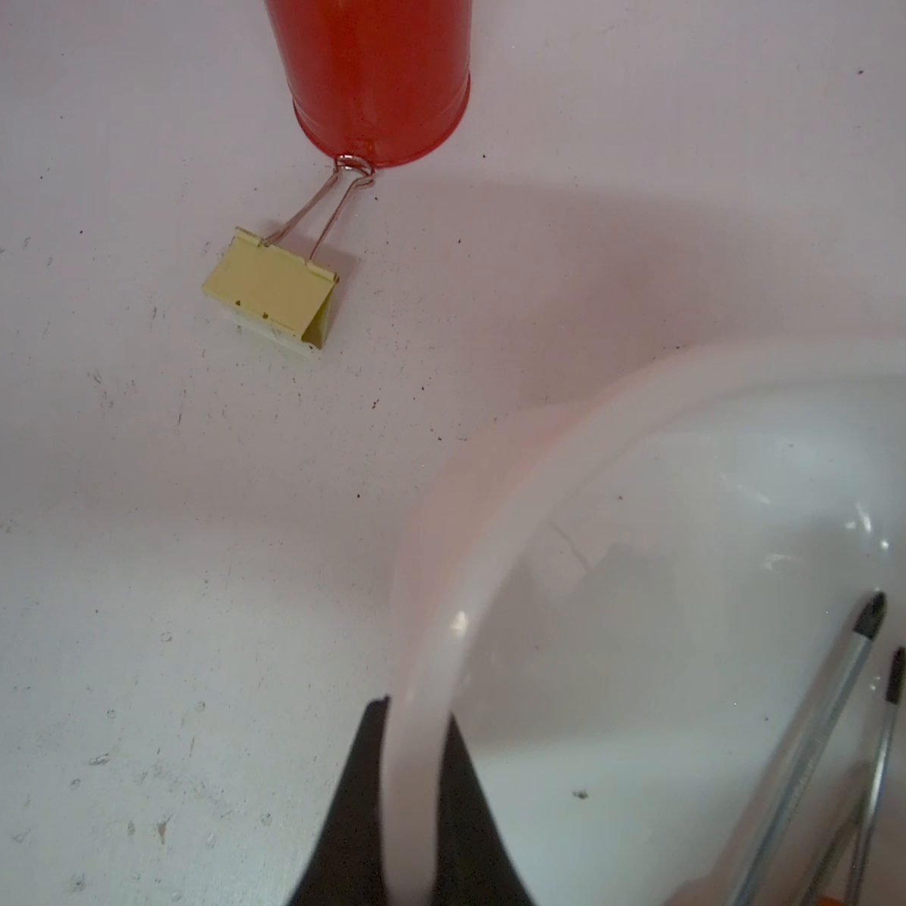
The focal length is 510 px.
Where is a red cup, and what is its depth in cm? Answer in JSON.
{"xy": [377, 58], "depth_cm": 20.6}
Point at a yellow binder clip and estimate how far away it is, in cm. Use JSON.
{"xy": [272, 288], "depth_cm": 21.3}
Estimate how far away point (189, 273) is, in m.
0.245
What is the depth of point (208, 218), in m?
0.251
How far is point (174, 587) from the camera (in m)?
0.210
